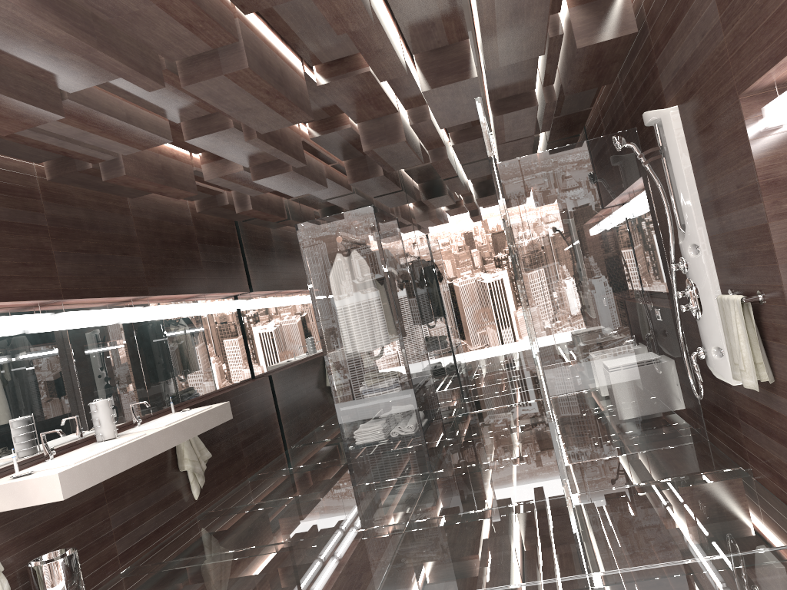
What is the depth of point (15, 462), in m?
3.546
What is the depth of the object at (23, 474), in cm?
339.4
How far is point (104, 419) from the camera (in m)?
4.189
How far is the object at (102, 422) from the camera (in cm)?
425.7
